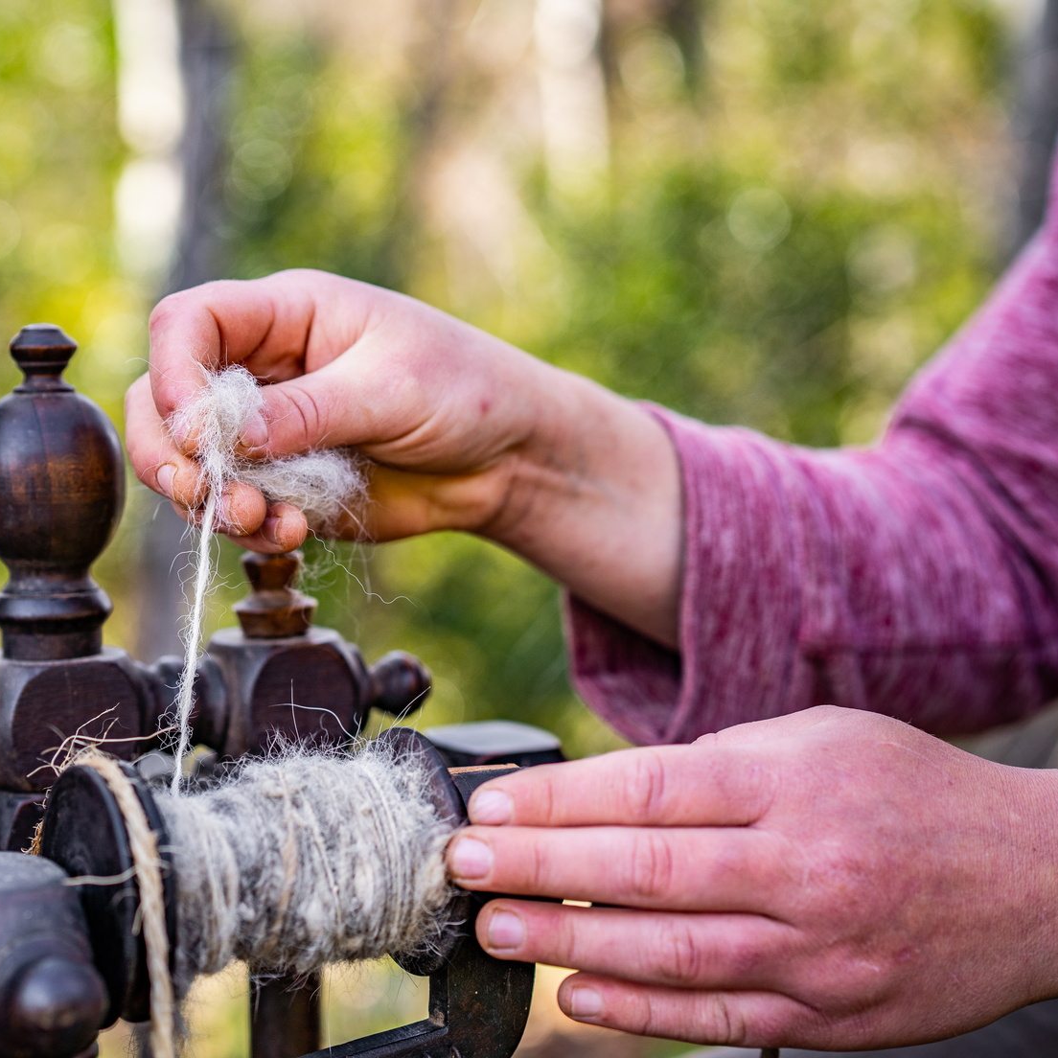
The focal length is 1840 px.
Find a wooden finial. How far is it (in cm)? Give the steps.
Location: (47, 501)
Endpoints: (41, 324), (51, 660)
Size in pixels = √((51 − 41)² + (660 − 324)²) = 336 px
Physical size ≈ 9.1 cm
Distance = focal length × physical size ÷ size in pixels = 1840 × 9.1 ÷ 336 = 49.8 cm
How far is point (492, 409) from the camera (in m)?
0.582
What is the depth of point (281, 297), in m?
0.532
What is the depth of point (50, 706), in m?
0.496
